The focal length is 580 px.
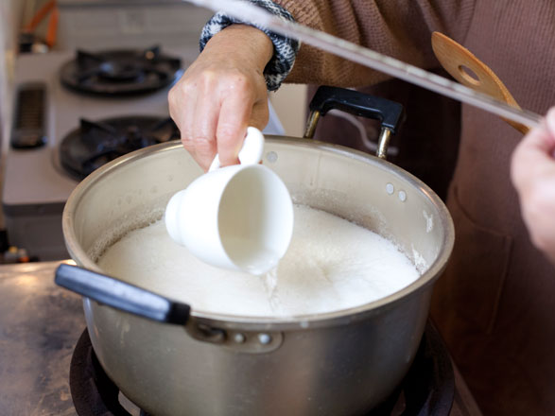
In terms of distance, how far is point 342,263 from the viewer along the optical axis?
0.69 metres

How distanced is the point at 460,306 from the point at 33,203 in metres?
0.75

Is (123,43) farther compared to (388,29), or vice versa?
(123,43)

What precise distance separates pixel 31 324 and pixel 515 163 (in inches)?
23.2

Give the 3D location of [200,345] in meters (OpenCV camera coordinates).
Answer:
(-0.06, 0.10, 0.44)

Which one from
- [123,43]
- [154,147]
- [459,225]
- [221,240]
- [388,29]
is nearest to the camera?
[221,240]

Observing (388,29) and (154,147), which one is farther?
(388,29)

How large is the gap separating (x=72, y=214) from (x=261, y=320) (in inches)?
8.9

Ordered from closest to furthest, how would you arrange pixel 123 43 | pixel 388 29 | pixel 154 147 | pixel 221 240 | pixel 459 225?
pixel 221 240
pixel 154 147
pixel 388 29
pixel 459 225
pixel 123 43

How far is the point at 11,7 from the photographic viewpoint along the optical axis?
1.96 meters

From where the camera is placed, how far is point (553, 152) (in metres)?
0.41

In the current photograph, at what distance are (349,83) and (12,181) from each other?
65cm

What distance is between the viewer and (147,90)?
4.50ft

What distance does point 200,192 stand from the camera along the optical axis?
1.75ft

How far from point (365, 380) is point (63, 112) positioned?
3.47 ft

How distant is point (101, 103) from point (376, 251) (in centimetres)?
88

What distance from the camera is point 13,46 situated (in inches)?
78.9

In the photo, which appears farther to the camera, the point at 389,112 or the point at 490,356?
the point at 490,356

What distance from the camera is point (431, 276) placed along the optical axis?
1.48ft

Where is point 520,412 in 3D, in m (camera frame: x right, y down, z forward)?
(0.36, 0.31, 0.87)

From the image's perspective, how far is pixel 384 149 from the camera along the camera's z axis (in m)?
0.65

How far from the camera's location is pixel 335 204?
2.48 feet

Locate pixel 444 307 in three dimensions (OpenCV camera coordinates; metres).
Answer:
(0.29, 0.17, 1.01)
